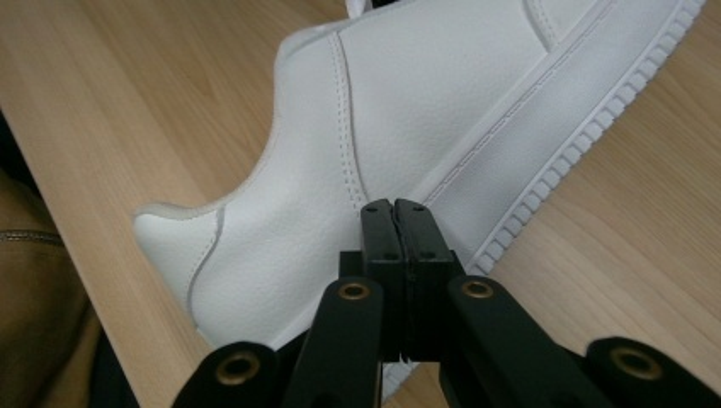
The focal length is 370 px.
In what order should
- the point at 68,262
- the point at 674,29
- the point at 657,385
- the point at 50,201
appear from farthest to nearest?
the point at 68,262 → the point at 50,201 → the point at 674,29 → the point at 657,385

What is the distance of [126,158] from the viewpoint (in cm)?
23.4

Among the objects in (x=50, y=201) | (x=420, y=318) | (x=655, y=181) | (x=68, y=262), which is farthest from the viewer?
(x=68, y=262)

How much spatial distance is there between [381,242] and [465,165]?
47 millimetres

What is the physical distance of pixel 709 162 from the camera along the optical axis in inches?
7.99

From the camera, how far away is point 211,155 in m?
0.23

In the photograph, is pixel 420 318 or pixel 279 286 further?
pixel 279 286

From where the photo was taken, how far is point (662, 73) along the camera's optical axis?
220 millimetres

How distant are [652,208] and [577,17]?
134 millimetres

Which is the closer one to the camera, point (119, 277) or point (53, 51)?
point (119, 277)

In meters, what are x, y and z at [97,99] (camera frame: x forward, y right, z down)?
(0.253, -0.181, -0.073)

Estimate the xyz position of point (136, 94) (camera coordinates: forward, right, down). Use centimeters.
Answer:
(25.2, -15.3, -7.6)

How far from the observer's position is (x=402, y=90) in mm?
128

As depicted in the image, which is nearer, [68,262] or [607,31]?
[607,31]

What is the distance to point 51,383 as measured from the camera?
9.40 inches

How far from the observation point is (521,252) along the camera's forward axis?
0.637 ft

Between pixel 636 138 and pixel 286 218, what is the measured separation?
0.21m

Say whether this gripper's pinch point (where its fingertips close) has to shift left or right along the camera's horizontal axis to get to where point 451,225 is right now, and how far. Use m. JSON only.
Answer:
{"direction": "right", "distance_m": 0.019}

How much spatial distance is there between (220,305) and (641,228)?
21.1 cm

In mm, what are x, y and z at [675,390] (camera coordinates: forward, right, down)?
(49, 42, 24)

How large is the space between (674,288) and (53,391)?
0.37 meters

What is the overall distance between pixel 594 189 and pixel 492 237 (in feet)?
0.43

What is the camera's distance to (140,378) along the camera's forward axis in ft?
0.62

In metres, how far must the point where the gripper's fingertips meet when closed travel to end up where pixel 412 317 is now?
0.04

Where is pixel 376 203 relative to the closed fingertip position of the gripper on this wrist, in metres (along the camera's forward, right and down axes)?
(0.002, -0.004, -0.009)

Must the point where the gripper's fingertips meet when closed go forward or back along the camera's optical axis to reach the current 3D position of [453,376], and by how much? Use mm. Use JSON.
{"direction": "back", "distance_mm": 40}

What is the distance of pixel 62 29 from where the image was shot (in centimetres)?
27.9
